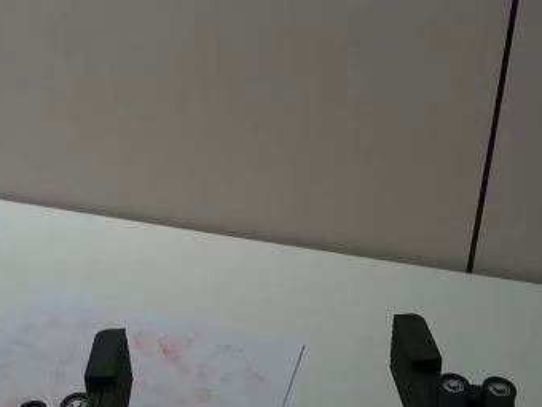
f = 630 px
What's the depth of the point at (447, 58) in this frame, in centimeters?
47.0
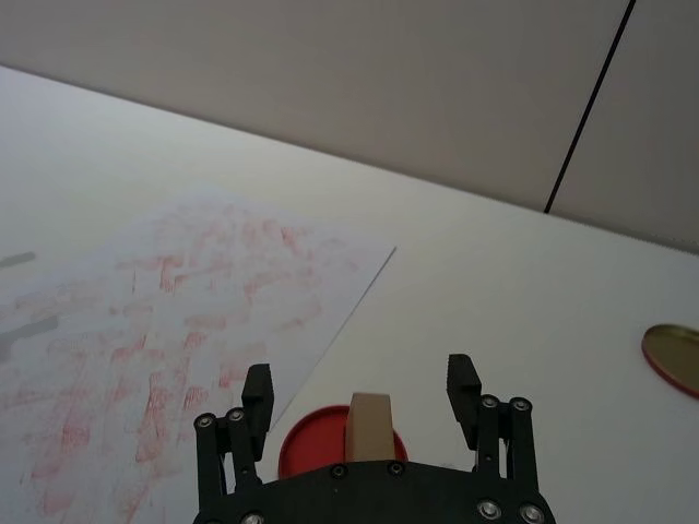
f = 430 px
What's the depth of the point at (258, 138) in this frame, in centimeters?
52.1
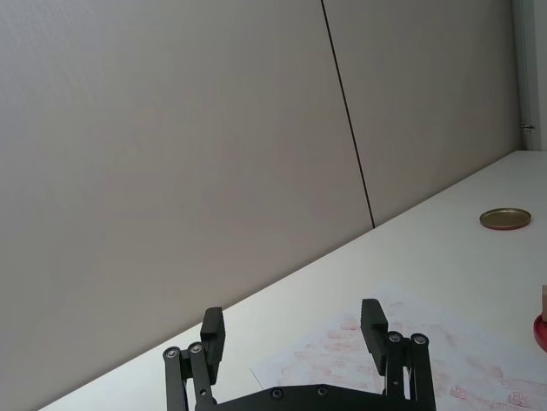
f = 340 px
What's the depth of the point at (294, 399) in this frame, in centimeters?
12.0
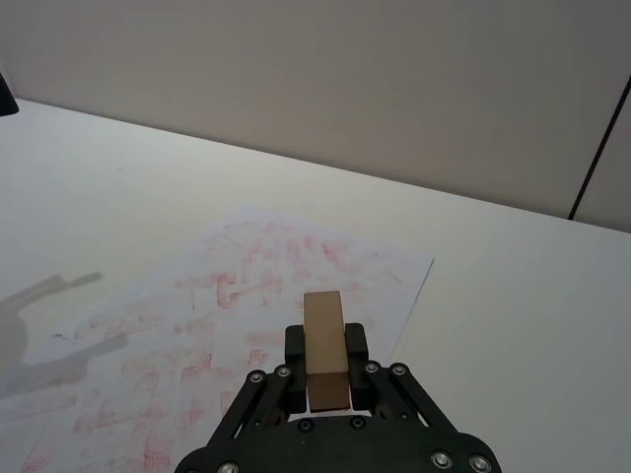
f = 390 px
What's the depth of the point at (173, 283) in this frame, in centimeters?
31.5
